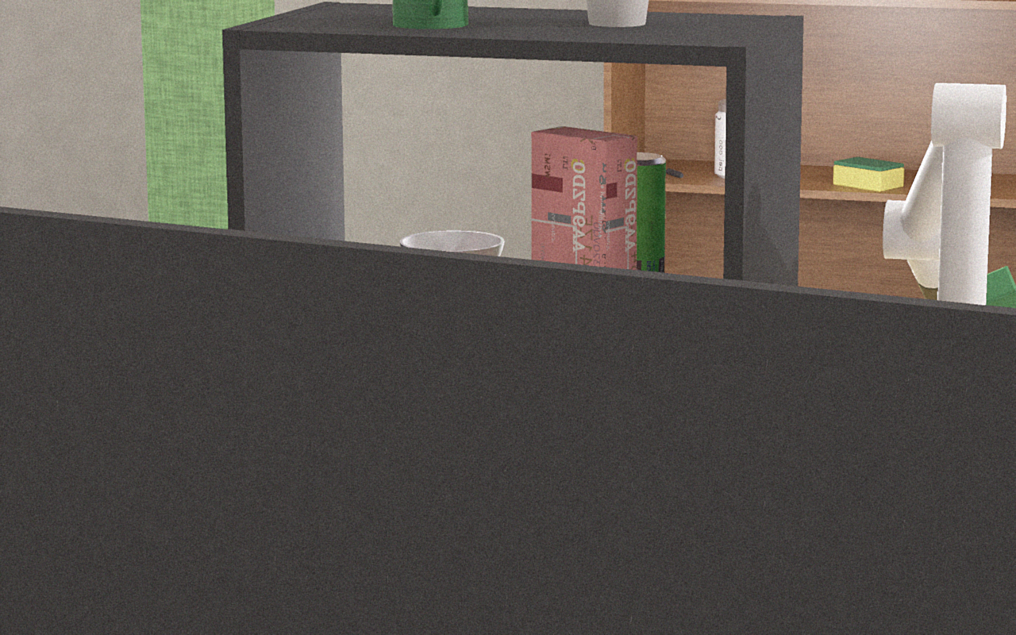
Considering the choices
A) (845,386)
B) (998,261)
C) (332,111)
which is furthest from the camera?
(998,261)

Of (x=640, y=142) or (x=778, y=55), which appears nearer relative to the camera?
(x=778, y=55)

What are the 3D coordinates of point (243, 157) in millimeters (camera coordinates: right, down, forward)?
(-250, -151, 2386)

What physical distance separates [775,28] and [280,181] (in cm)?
50.7

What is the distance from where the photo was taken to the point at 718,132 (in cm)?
376.1

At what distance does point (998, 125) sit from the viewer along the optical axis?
222.0cm

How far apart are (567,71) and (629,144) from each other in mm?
3003

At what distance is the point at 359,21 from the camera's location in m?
2.42

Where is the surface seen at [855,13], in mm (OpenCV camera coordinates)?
(525, -459, 3813)

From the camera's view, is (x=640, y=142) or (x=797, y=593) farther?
(x=640, y=142)

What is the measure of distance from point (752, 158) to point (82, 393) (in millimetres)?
650

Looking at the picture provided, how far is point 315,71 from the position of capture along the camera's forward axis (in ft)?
8.35

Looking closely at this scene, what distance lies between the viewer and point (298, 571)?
193.5cm

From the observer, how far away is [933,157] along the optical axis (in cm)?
230.3

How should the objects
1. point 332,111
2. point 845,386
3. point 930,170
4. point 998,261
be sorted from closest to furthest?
point 845,386
point 930,170
point 332,111
point 998,261

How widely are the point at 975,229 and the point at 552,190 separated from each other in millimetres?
389

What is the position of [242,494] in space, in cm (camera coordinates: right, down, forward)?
(-20.5, 13.6, 194.5)

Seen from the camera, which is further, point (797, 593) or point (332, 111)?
point (332, 111)

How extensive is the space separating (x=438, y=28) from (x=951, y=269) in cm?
52.5

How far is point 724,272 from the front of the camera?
7.431 feet

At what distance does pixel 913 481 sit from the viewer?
5.536 feet

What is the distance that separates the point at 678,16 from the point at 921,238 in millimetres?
320

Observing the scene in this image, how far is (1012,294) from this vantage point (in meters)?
2.54
